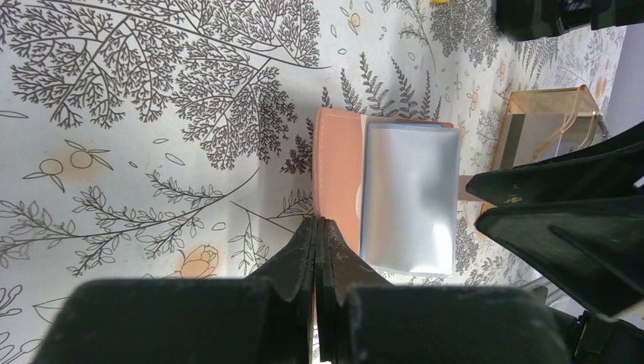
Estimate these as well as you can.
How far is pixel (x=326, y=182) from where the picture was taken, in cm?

15.2

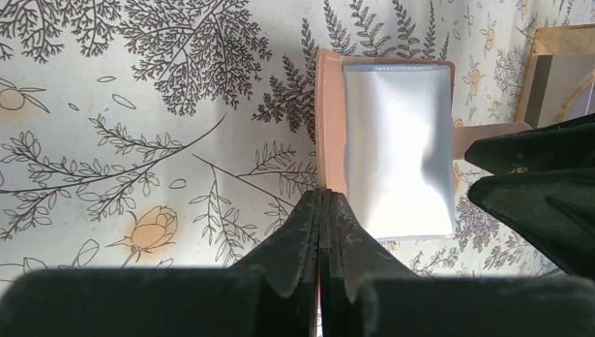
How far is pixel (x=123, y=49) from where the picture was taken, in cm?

15.2

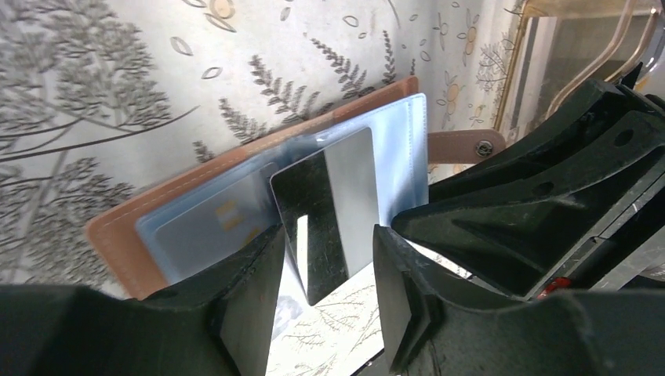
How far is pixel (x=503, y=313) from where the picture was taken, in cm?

4.0

